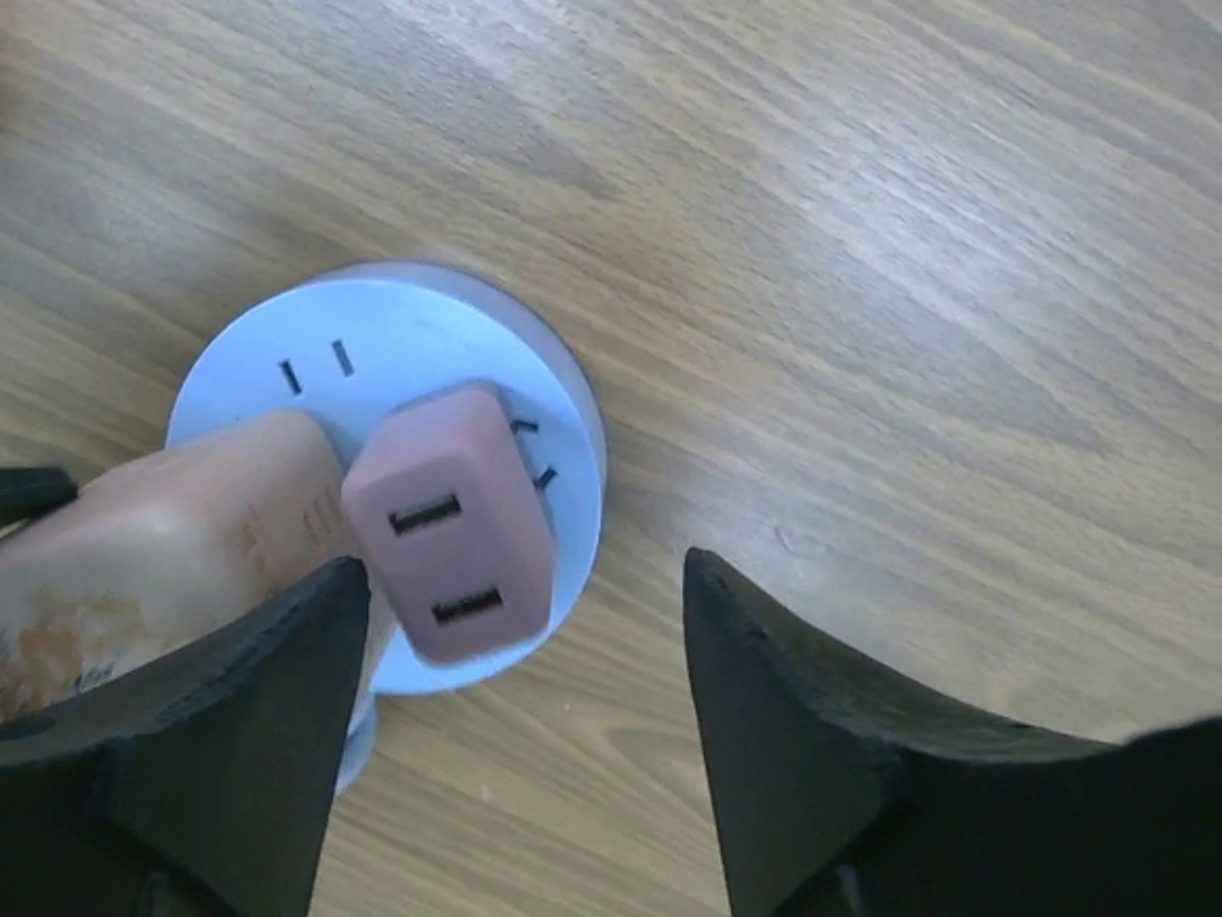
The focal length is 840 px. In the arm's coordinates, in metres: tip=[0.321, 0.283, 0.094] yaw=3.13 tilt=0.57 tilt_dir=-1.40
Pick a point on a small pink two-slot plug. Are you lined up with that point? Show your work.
Small pink two-slot plug: pixel (443, 506)
Going straight down, the gripper lands at: (522, 573)
Error right in the picture ≈ -0.012 m
Error up in the picture ≈ 0.015 m
Picture right, in the arm's axes = (cos(yaw), sin(yaw)) = (cos(3.13), sin(3.13)) = (-1.000, 0.012)
Picture up, in the arm's axes = (-sin(yaw), cos(yaw)) = (-0.012, -1.000)
Move = error right * picture right + error up * picture up = -0.012 * (-1.000, 0.012) + 0.015 * (-0.012, -1.000) = (0.012, -0.015) m
Target = tip + move = (0.321, 0.283) + (0.012, -0.015) = (0.333, 0.268) m
Length of the move = sqrt(0.012^2 + (-0.015)^2) = 0.019 m
Lined up (within 0.02 m)? 0.019 < 0.02, so yes
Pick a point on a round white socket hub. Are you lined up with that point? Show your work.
Round white socket hub: pixel (371, 338)
Going straight down, the gripper lands at: (522, 573)
Error right in the picture ≈ -0.036 m
Error up in the picture ≈ 0.037 m
Picture right, in the arm's axes = (cos(yaw), sin(yaw)) = (cos(3.13), sin(3.13)) = (-1.000, 0.012)
Picture up, in the arm's axes = (-sin(yaw), cos(yaw)) = (-0.012, -1.000)
Move = error right * picture right + error up * picture up = -0.036 * (-1.000, 0.012) + 0.037 * (-0.012, -1.000) = (0.036, -0.037) m
Target = tip + move = (0.321, 0.283) + (0.036, -0.037) = (0.357, 0.246) m
Length of the move = sqrt(0.036^2 + (-0.037)^2) = 0.052 m
Lined up (within 0.02 m)? 0.052 >= 0.02, so no
